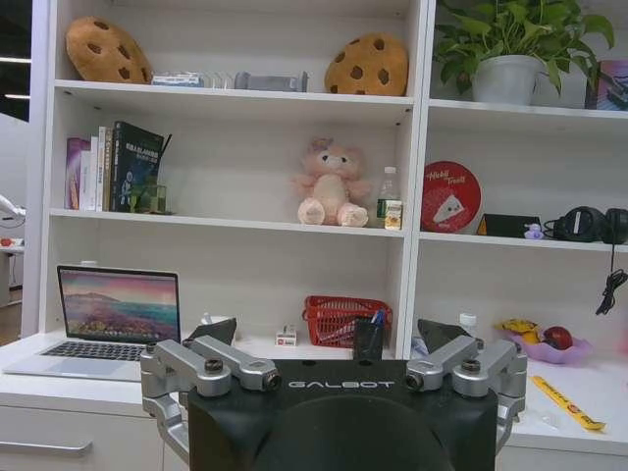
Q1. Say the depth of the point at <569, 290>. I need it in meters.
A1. Roughly 1.232m from the viewpoint.

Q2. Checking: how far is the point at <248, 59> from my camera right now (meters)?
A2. I'd estimate 1.224m.

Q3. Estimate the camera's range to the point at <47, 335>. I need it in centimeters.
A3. About 102.2cm.

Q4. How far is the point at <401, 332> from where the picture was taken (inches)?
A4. Roughly 39.7in.

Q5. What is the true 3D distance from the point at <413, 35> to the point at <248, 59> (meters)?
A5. I get 0.511m.

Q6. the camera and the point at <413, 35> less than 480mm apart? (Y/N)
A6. N

